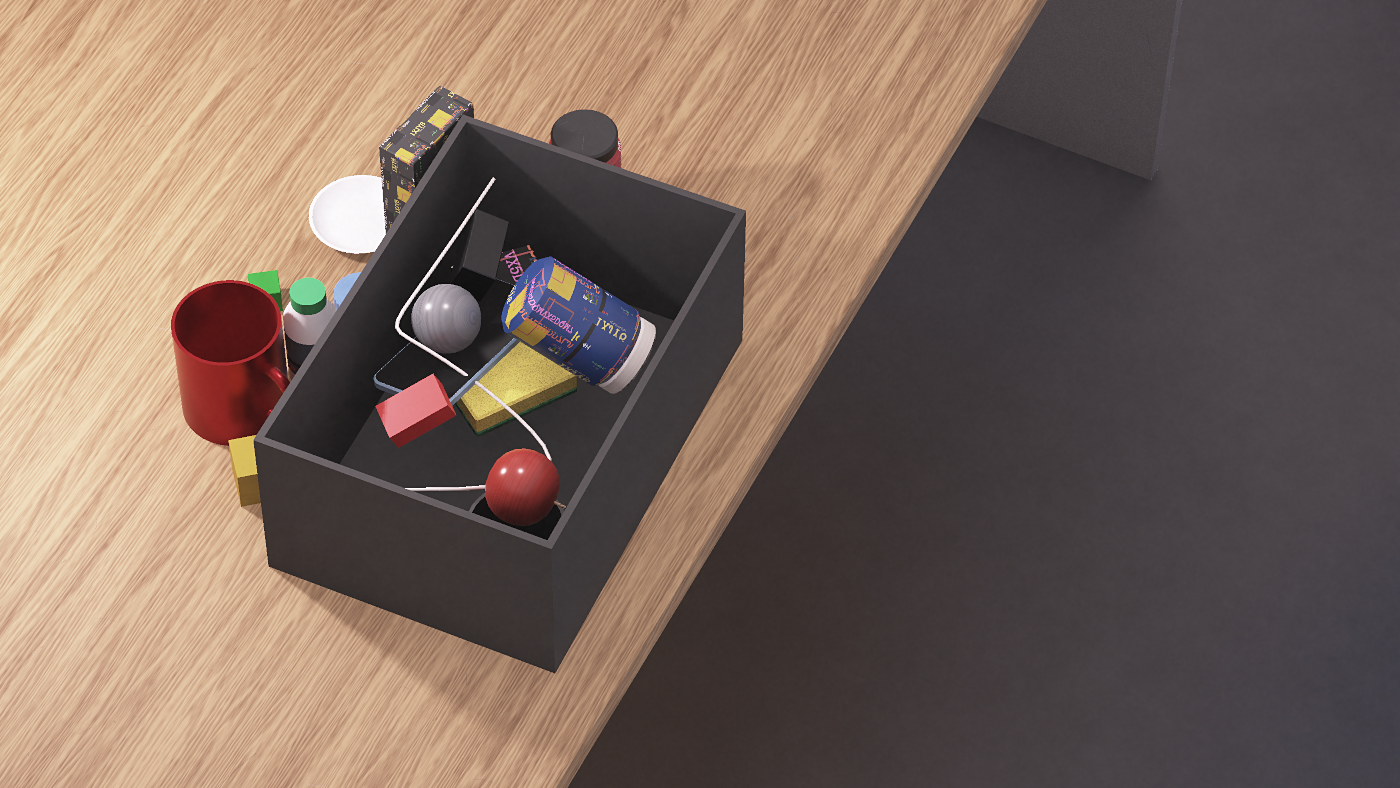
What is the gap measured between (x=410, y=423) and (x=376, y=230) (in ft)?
1.12

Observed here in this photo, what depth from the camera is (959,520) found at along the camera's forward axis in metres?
4.30

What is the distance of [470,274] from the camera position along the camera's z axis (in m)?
3.45

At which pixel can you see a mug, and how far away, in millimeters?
[228, 359], 3554 millimeters

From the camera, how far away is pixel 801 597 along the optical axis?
13.913 feet

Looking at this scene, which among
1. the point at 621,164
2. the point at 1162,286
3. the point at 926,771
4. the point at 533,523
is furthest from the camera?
the point at 1162,286

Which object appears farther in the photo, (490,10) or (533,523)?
(490,10)

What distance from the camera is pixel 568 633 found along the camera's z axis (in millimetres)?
3363

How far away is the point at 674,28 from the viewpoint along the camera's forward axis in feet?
12.50

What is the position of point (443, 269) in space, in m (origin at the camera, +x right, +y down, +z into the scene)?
(-0.220, -0.107, 3.580)

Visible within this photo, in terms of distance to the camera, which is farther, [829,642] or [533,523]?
[829,642]

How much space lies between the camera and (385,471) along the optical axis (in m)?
3.49

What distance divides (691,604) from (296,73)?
0.77m

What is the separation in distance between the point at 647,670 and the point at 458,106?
2.798 ft

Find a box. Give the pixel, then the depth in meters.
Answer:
(479, 253), 3.456 meters

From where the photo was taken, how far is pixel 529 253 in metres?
3.54

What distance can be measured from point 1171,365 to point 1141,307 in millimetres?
84

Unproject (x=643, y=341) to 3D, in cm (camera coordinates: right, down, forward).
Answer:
(-4.6, -4.3, 339.6)

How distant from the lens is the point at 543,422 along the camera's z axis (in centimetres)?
352.1
